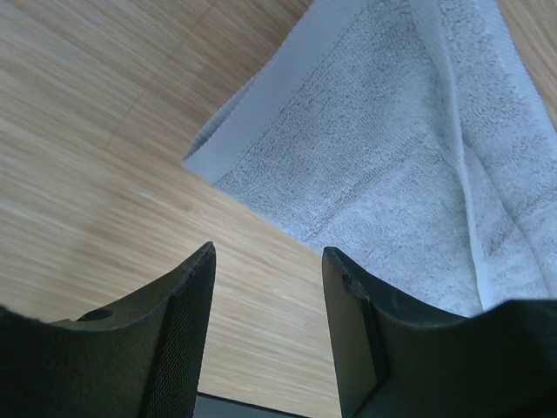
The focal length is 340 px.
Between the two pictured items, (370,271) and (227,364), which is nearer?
(370,271)

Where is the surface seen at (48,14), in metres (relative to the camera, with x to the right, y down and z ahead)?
(-0.084, -0.071, 0.123)

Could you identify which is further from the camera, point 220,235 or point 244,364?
point 244,364

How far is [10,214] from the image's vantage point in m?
0.184

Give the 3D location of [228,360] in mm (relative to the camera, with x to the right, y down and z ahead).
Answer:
(-46, 137, 310)

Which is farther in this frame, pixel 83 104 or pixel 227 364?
pixel 227 364

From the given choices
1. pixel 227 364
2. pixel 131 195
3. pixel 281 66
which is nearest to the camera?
pixel 281 66

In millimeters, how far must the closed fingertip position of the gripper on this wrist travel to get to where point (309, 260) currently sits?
77

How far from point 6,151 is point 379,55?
6.79 inches

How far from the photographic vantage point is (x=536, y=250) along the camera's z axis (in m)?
0.214

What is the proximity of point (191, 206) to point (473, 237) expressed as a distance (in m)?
0.159

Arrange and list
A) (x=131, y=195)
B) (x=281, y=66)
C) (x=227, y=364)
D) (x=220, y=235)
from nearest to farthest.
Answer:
(x=281, y=66) → (x=131, y=195) → (x=220, y=235) → (x=227, y=364)

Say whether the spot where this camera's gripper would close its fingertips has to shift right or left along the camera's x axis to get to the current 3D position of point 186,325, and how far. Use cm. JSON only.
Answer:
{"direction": "left", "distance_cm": 2.3}

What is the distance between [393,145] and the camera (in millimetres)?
158

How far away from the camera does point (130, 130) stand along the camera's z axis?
0.154 m

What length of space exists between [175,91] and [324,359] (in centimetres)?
26.8

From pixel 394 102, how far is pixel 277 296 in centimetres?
15.6

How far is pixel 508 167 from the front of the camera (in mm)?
177

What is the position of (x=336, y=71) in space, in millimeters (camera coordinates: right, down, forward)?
(22, -55, 134)

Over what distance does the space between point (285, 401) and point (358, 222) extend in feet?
0.940

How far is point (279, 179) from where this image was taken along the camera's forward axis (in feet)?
0.535

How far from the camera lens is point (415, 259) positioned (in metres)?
0.213

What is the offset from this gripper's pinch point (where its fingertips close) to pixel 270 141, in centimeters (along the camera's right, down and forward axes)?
(-0.1, -4.8, 0.0)

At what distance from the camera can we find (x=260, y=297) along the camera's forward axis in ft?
0.805

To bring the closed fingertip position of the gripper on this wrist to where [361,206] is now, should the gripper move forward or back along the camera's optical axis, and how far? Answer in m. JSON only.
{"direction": "forward", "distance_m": 0.032}

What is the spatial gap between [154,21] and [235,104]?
0.137 ft

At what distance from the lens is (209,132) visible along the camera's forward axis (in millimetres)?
144
